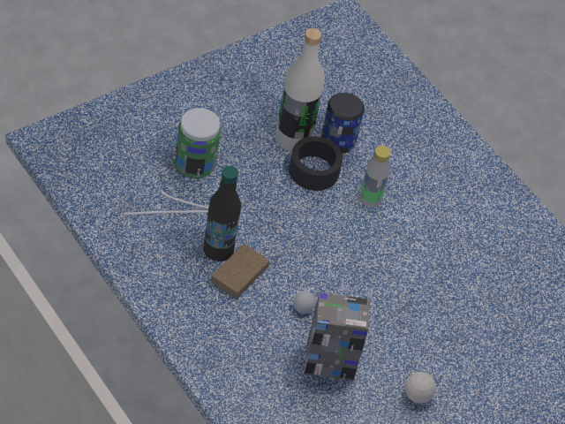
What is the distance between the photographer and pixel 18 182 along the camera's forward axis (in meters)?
4.246

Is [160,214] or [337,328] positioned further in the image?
[160,214]

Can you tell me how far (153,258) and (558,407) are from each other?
2.639 ft

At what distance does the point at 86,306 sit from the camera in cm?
402.7

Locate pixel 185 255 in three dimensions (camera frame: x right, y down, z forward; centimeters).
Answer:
(-18.4, 8.3, 304.0)

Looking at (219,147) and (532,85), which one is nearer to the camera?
(219,147)

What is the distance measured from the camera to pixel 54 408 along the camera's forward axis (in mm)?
2634

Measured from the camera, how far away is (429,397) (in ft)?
9.411

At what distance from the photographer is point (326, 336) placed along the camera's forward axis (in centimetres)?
280.6

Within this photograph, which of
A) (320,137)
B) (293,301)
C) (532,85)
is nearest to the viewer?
(293,301)

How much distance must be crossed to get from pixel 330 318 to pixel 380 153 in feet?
1.390

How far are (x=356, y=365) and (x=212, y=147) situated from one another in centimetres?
53.2

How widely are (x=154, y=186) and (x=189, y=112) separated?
6.44 inches

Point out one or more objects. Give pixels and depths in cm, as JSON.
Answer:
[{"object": "can", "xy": [343, 120], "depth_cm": 316.4}]

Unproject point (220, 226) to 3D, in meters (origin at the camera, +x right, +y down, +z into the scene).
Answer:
(-0.115, 0.027, 2.957)

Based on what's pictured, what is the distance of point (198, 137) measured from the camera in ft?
10.051

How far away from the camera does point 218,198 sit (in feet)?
9.581

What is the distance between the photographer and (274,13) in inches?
187.24
